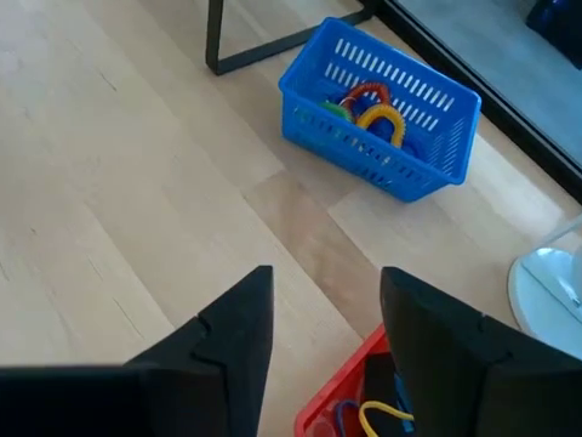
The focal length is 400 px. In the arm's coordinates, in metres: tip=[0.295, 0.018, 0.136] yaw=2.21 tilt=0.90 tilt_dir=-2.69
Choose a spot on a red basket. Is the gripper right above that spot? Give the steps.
Red basket: pixel (327, 399)
Where the gripper would land: (253, 371)
Error right in the image ≈ 0.035 m
Error up in the image ≈ -0.018 m
Image right, in the arm's axes = (cos(yaw), sin(yaw)) = (cos(2.21), sin(2.21)) = (-0.597, 0.803)
Image up, in the arm's axes = (-sin(yaw), cos(yaw)) = (-0.803, -0.597)
Move = error right × image right + error up × image up = 0.035 × (-0.597, 0.803) + (-0.018) × (-0.803, -0.597) = (-0.006, 0.039) m
Goal = tip + move = (0.295, 0.018) + (-0.006, 0.039) = (0.289, 0.057) m
Length of the move = √((-0.006)² + 0.039²) = 0.039 m
Lined up (within 0.02 m)? 0.039 ≥ 0.02, so no
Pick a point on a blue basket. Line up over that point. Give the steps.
Blue basket: pixel (343, 58)
Where the gripper would land: (253, 371)
Error right in the image ≈ 0.064 m
Error up in the image ≈ 0.266 m
Image right, in the arm's axes = (cos(yaw), sin(yaw)) = (cos(2.21), sin(2.21)) = (-0.597, 0.803)
Image up, in the arm's axes = (-sin(yaw), cos(yaw)) = (-0.803, -0.597)
Move = error right × image right + error up × image up = 0.064 × (-0.597, 0.803) + 0.266 × (-0.803, -0.597) = (-0.252, -0.107) m
Goal = tip + move = (0.295, 0.018) + (-0.252, -0.107) = (0.043, -0.089) m
Length of the move = √((-0.252)² + (-0.107)²) = 0.274 m
Lined up to begin with (within 0.02 m)? 0.274 ≥ 0.02, so no
